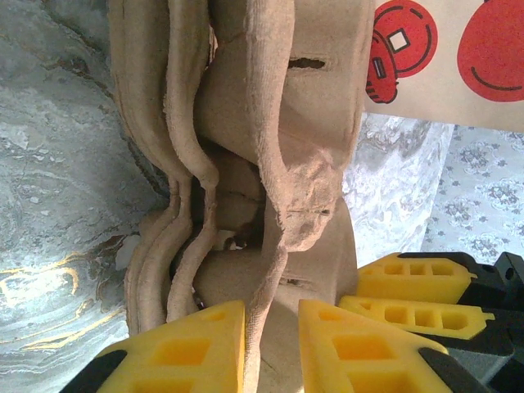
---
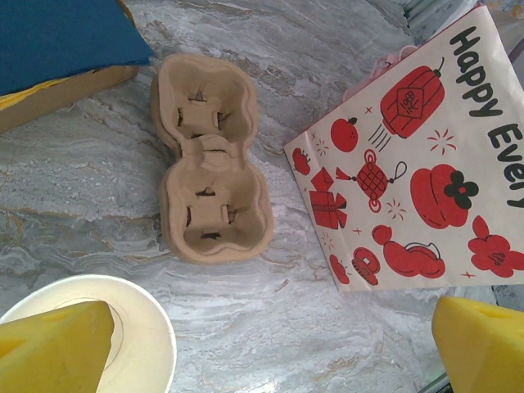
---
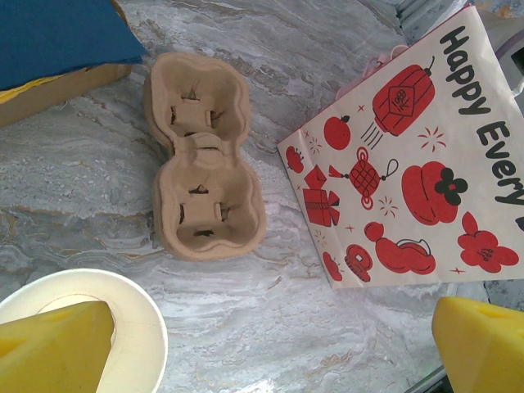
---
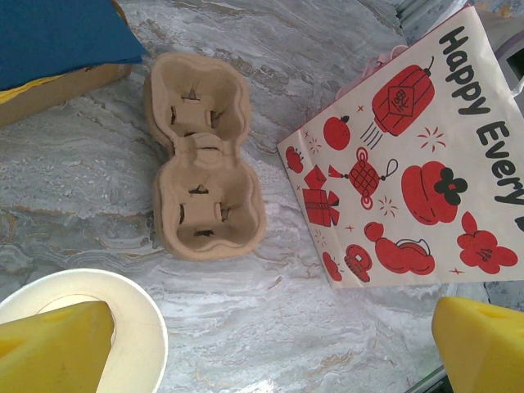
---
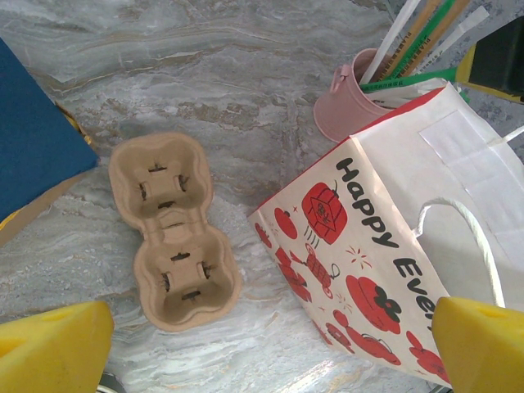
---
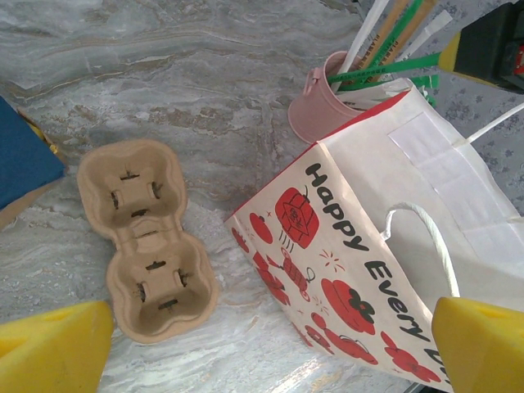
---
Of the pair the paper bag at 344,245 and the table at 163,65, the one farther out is the table.
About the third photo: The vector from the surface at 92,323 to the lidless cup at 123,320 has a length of 177 mm.
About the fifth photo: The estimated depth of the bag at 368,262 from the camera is 238 mm.
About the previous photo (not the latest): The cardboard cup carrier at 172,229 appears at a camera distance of 342 mm.
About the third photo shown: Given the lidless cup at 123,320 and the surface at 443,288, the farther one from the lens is the surface at 443,288.
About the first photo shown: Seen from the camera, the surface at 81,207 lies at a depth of 141 mm.
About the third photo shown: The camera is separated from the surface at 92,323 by 85 mm.
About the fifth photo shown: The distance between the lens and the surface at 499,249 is 286 mm.
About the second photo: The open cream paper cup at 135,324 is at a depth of 226 mm.
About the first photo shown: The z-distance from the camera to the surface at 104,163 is 142 mm.
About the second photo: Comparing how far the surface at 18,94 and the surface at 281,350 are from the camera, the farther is the surface at 281,350.
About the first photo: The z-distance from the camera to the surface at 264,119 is 77 mm.
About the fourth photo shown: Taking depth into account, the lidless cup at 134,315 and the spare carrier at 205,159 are 158 mm apart.
